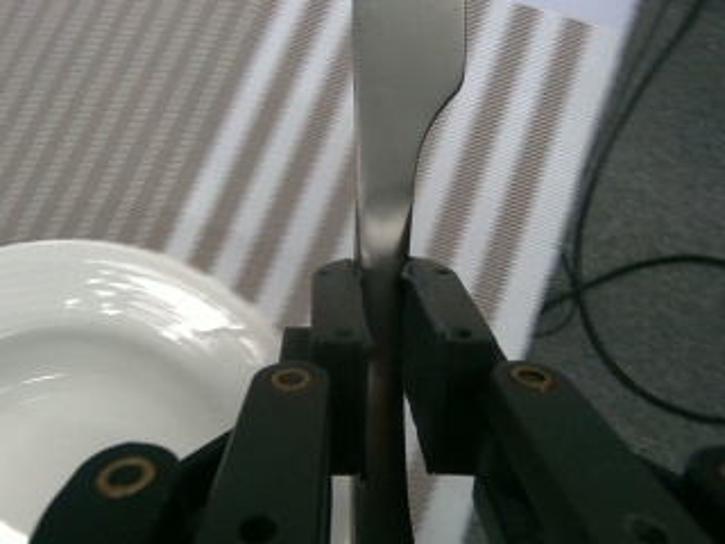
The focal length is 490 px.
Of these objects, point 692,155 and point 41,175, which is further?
point 692,155

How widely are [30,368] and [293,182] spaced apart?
0.12m

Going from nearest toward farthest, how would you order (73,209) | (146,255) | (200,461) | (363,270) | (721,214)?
(200,461), (363,270), (146,255), (73,209), (721,214)

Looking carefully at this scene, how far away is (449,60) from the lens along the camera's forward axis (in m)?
0.10

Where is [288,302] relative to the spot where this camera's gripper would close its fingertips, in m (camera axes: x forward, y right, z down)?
(0.083, -0.032, 0.006)

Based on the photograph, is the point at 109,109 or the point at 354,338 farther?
the point at 109,109

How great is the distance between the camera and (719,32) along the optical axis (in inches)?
35.72

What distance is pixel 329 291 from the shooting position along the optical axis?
0.302ft

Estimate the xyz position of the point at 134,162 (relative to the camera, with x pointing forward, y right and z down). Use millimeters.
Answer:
(206, -98, -47)

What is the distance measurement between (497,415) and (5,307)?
0.569ft

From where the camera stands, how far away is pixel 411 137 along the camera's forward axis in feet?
0.33

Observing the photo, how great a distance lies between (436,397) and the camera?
7.9 centimetres

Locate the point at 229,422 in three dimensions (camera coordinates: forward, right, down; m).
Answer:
(0.164, -0.045, 0.051)

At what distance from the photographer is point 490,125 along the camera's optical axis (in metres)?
0.21

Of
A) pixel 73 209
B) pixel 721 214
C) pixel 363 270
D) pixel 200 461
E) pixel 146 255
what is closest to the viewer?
pixel 200 461

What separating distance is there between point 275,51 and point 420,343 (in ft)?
0.58

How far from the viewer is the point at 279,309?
195mm

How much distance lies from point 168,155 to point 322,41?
0.09 metres

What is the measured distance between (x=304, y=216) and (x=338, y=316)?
0.12m

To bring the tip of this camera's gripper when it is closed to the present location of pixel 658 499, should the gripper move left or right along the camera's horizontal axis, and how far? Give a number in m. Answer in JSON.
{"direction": "right", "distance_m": 0.028}

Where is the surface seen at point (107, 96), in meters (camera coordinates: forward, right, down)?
(0.212, -0.114, -0.078)

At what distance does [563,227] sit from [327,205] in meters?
0.10

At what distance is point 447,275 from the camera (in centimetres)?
9.8

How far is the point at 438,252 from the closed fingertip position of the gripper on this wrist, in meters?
0.09

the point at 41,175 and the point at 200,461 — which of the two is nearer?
the point at 200,461

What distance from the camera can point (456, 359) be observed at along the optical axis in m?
0.08

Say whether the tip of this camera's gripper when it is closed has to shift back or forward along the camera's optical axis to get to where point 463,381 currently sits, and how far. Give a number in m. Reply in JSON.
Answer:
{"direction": "back", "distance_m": 0.036}
